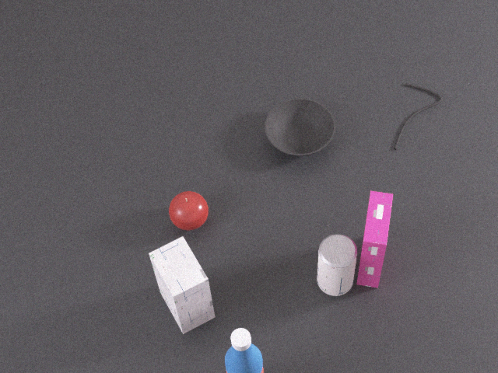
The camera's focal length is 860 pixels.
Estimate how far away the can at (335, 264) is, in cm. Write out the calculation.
Physical size ≈ 6.3 cm
Endpoints: (318, 263), (355, 266)
Size in the image = √((355 - 318)² + (266 - 263)²) = 37 px
Distance from the camera = focal length × physical size / size in the image = 860 × 6.3 / 37 = 146.4 cm
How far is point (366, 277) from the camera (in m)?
1.55
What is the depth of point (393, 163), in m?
1.72
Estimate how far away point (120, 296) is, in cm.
158.6
